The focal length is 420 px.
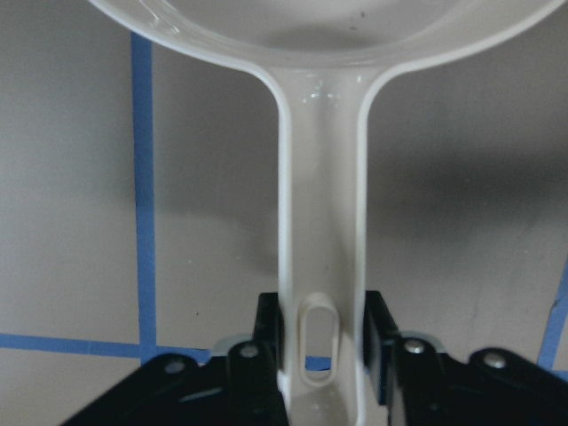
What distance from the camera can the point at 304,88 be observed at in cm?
15.7

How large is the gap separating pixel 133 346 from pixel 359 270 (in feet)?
0.537

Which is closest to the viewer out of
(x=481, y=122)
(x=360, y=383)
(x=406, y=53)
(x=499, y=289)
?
(x=360, y=383)

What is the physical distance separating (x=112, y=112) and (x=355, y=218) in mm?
137

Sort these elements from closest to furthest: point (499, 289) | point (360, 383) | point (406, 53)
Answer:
point (360, 383) < point (406, 53) < point (499, 289)

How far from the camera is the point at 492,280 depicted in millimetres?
235

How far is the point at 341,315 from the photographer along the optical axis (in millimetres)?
155

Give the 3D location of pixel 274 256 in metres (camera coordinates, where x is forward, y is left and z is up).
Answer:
(0.230, 0.009, -0.025)

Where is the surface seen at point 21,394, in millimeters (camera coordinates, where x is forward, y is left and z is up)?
(256, 168, -114)

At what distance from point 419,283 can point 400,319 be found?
0.98 inches

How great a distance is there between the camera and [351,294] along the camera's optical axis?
0.152m

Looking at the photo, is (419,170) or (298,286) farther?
(419,170)

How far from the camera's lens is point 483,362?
10.3cm

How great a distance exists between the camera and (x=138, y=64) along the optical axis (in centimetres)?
20.2

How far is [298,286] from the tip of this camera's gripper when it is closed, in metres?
0.014

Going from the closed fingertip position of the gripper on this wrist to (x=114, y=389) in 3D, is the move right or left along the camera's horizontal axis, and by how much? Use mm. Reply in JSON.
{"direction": "left", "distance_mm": 52}

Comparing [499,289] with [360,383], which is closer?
[360,383]

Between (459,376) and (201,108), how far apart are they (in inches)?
6.52

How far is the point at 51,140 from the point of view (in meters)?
0.213

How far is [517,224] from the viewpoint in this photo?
0.739 ft

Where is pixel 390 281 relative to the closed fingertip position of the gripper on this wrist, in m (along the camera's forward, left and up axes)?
(0.076, -0.045, -0.001)

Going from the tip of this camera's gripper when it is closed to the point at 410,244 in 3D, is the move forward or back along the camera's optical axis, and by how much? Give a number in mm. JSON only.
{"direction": "forward", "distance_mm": 69}

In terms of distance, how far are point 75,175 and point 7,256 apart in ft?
0.212

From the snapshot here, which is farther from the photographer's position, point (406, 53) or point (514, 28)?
point (406, 53)

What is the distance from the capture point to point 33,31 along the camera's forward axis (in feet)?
0.650

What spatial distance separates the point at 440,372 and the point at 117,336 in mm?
205

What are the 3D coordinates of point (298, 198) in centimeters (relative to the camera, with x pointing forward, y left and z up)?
(15.7, -0.3, 0.5)
